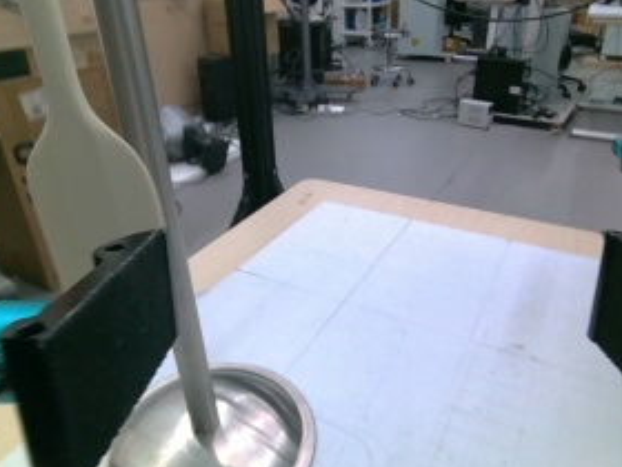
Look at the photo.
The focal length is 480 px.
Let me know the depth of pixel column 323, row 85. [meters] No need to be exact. 4.1
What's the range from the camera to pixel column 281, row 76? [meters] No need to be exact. 4.0
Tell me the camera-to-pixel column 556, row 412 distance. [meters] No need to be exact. 0.3
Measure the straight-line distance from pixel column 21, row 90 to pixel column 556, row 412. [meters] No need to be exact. 1.6
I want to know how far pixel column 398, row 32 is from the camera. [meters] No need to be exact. 4.7
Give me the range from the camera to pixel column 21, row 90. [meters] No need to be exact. 1.4
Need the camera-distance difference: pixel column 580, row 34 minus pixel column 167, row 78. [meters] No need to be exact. 0.6
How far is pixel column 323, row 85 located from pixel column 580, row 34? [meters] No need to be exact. 2.2
